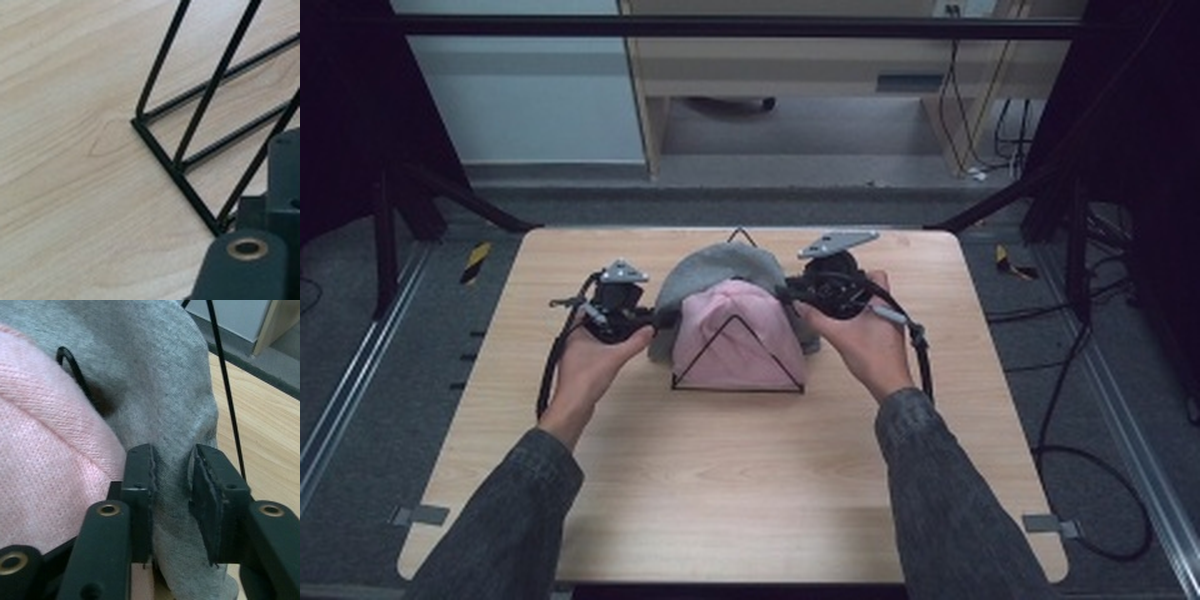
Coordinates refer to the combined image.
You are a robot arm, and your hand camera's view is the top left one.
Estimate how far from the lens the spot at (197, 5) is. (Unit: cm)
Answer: 26.9 centimeters
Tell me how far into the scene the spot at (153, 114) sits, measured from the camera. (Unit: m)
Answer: 0.230 meters
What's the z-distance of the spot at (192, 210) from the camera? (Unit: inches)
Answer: 8.1 inches
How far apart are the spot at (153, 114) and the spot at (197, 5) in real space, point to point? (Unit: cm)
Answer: 7.6 centimeters
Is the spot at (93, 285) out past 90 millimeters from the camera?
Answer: yes
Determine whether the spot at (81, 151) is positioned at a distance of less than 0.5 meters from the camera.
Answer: yes
